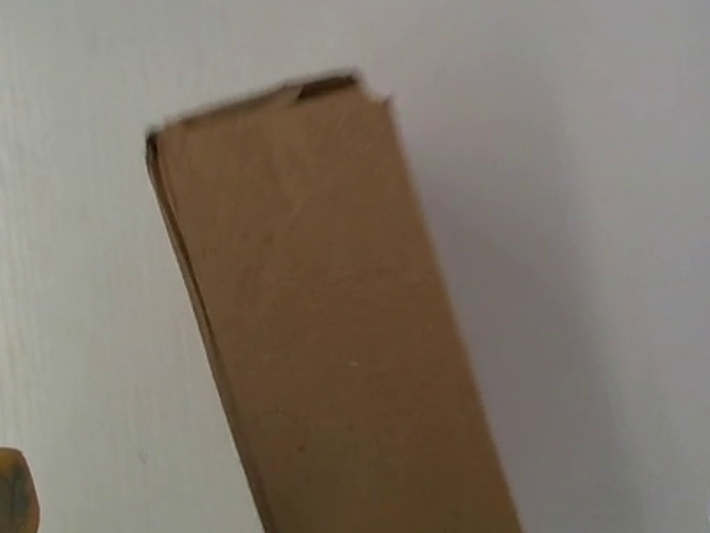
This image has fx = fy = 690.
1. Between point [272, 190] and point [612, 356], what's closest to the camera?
Point [272, 190].
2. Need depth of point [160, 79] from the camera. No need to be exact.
That's 21 cm.
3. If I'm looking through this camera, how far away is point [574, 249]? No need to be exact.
23 cm.
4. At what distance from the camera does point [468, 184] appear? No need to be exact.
Estimated at 22 cm.
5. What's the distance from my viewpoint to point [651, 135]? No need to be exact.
About 23 cm.
